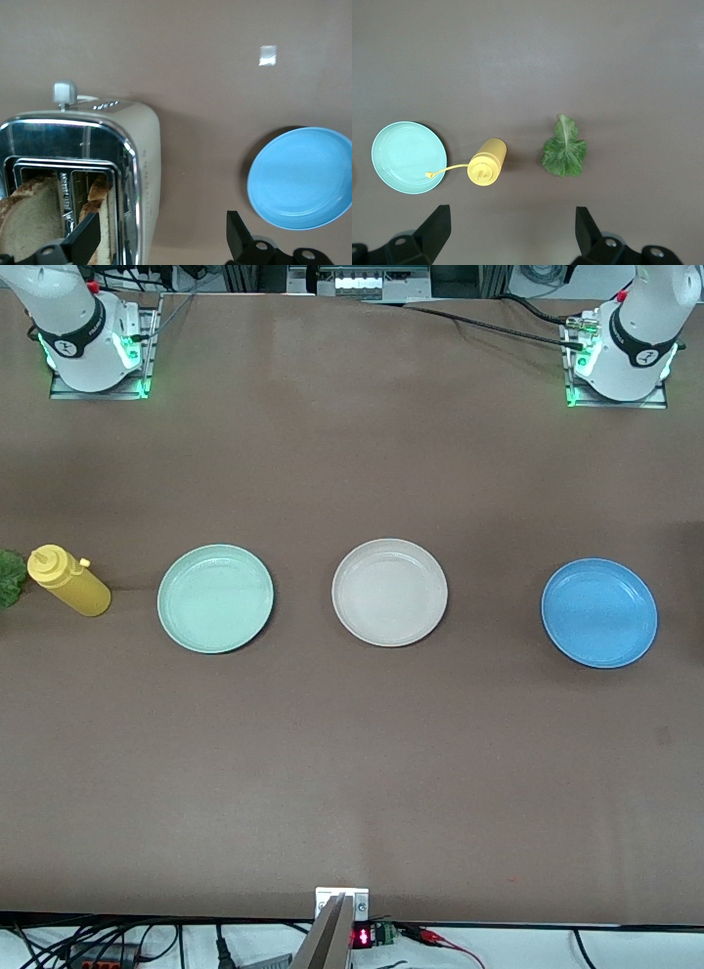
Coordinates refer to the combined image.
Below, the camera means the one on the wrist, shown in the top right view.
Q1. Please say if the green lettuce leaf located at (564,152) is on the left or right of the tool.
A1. Right

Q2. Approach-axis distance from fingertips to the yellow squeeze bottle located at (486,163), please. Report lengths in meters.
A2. Approx. 0.242 meters

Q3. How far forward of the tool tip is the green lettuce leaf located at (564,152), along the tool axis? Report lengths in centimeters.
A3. Approx. 38.8 centimeters

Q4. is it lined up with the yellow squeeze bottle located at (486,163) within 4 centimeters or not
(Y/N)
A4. N

